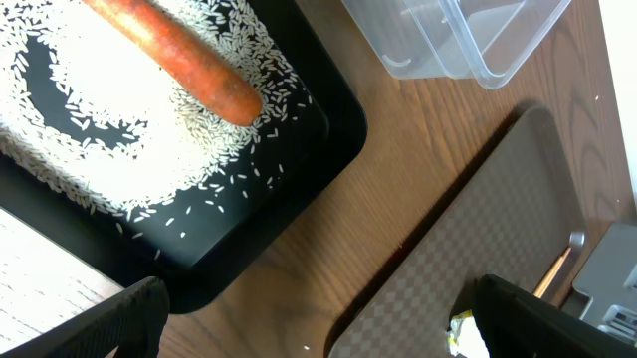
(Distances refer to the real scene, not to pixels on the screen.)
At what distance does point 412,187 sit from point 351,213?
0.07 metres

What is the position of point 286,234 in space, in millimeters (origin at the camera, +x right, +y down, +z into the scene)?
(-28, 45, 267)

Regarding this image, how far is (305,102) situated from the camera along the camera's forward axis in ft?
0.82

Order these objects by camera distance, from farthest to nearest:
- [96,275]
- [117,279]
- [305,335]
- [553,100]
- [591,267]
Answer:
[591,267] → [553,100] → [305,335] → [96,275] → [117,279]

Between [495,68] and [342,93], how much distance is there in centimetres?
10.6

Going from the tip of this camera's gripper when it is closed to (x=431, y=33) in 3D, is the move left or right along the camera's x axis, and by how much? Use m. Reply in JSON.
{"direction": "right", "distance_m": 0.073}

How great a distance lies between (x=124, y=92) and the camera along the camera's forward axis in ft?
0.64

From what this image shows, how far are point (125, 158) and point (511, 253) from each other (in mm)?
451

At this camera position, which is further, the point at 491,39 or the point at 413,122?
the point at 413,122

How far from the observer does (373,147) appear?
0.29m

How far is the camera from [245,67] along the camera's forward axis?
0.736ft

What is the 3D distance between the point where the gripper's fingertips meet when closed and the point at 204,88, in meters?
0.15

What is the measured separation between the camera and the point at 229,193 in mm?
236

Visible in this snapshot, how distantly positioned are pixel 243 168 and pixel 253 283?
9.5cm

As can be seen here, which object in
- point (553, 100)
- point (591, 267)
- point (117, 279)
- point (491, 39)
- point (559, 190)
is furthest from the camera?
point (591, 267)

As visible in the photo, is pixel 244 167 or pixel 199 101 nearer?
pixel 199 101

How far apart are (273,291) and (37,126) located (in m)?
0.19

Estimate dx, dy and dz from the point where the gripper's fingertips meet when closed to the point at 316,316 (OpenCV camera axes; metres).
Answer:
(-0.003, 0.092, 0.202)

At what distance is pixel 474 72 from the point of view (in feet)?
0.67

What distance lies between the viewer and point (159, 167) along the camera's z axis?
0.691ft

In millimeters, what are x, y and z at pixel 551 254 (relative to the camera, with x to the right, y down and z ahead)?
(351, 113, 486)

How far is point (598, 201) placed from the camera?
0.53 metres

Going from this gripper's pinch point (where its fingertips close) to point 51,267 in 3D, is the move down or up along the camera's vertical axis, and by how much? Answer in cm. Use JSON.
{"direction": "down", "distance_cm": 2.0}

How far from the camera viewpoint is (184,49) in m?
0.18

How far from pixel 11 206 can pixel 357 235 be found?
240mm

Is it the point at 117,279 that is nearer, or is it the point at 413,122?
the point at 117,279

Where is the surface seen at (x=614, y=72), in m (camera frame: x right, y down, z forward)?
(0.444, -0.163, 0.484)
